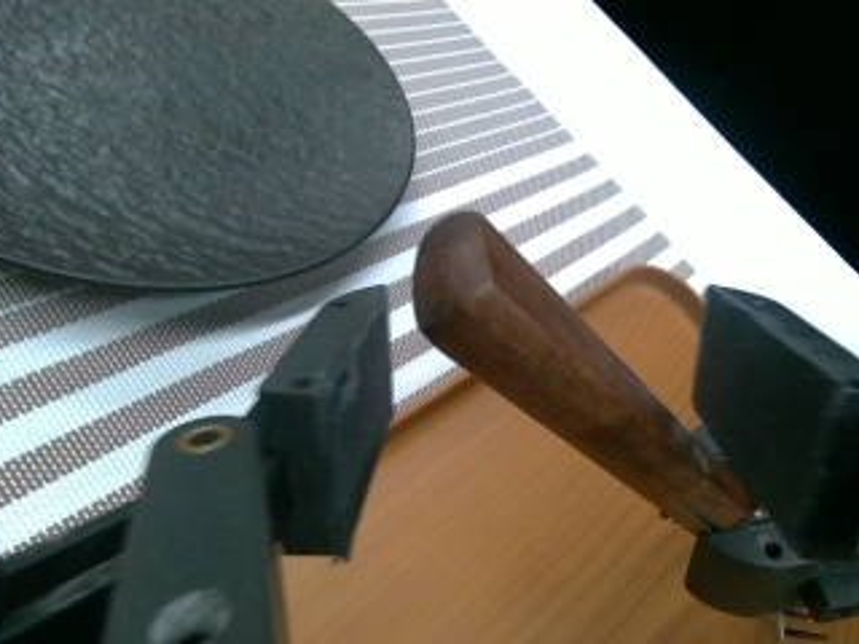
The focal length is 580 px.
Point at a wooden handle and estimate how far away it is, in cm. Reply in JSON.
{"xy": [495, 315], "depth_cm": 6.4}
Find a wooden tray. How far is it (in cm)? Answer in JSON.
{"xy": [516, 551], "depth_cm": 20.9}
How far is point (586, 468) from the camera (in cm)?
24.1
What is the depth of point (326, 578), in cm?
17.7
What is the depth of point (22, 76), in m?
0.21
